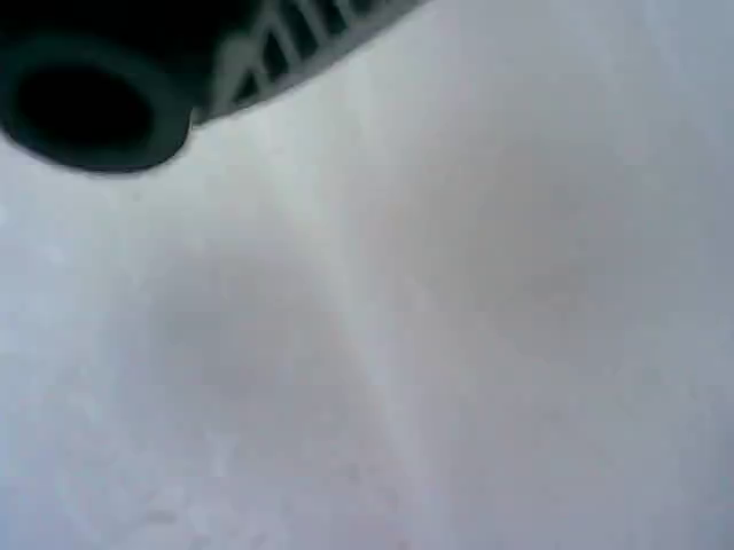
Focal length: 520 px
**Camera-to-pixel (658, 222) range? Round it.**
From the lens, pixel (658, 222) is about 17 cm away.

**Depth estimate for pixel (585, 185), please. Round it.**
Relative to the camera, pixel (585, 185) sits at a depth of 18 cm.

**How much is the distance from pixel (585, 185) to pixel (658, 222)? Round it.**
Pixel (585, 185) and pixel (658, 222) sit about 3 cm from each other.

